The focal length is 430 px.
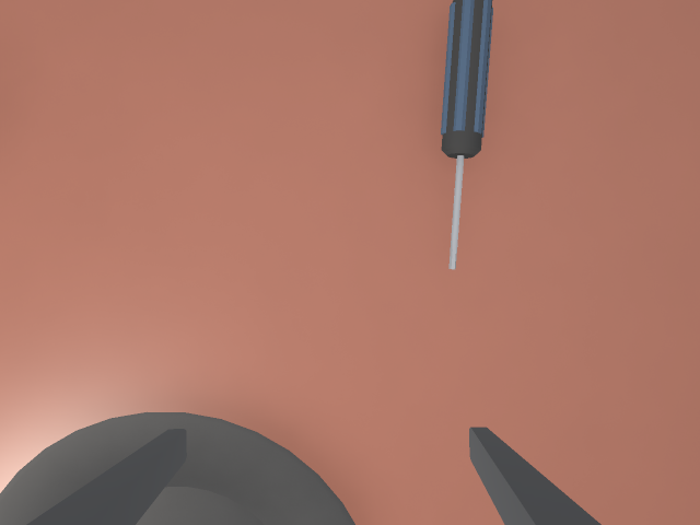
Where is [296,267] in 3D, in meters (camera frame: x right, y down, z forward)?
(-0.028, 0.003, 0.231)

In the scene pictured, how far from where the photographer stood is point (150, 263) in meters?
0.233

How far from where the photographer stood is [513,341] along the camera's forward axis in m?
0.230

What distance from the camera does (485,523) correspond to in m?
0.235

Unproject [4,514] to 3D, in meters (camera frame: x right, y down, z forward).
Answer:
(-0.179, 0.131, 0.224)

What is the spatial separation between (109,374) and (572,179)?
0.882ft

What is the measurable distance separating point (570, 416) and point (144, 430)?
0.733 ft

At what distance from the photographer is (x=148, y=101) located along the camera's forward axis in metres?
0.228

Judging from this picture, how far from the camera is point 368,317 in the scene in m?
0.231

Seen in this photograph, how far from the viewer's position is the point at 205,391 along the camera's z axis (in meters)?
0.235

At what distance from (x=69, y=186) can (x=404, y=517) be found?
10.04 inches

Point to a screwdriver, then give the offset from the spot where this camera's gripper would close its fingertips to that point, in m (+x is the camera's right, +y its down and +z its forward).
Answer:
(465, 91), offset (0.062, -0.138, 0.068)

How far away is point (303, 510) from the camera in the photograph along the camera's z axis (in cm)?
22.4

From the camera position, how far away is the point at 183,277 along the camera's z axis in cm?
23.3

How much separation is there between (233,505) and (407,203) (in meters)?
0.188
